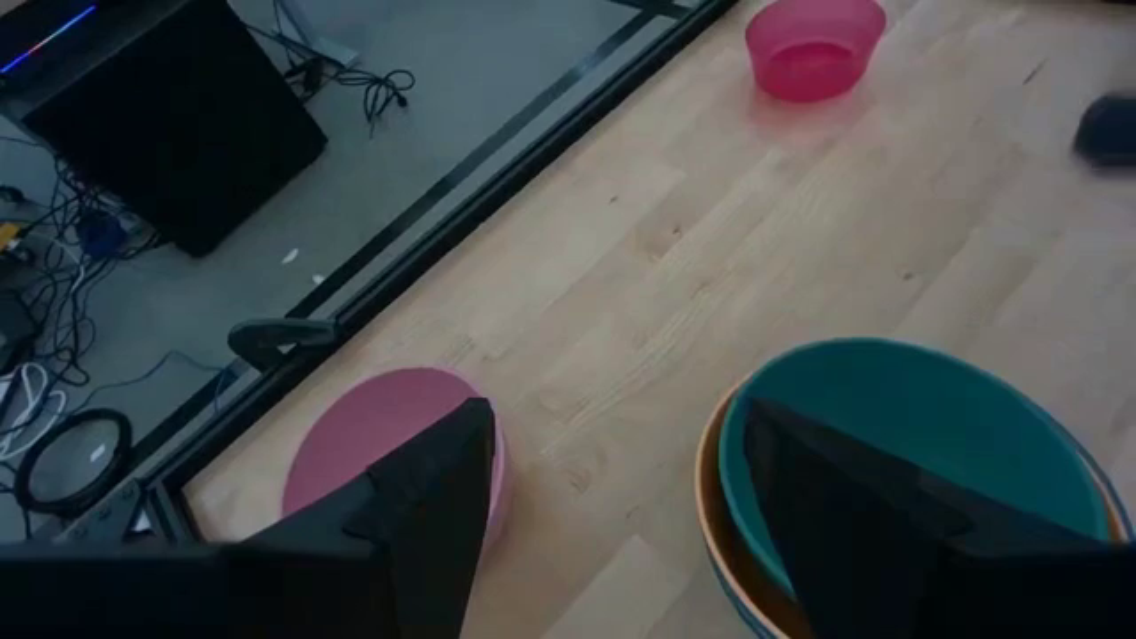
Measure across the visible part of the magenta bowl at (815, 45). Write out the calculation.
Real span ≈ 10.7 cm
Edge pixels: (748, 51), (874, 51)
Apparent span = 874 − 748 = 126 px
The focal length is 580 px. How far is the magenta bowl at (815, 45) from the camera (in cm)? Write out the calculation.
Depth = focal length × real span / apparent span = 580 × 10.7 / 126 = 49.3 cm
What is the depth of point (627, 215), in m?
0.507
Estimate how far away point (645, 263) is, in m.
0.473
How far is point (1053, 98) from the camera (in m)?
0.462
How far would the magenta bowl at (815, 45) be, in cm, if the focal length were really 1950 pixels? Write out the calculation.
Depth = focal length × real span / apparent span = 1950 × 10.7 / 126 = 165.6 cm
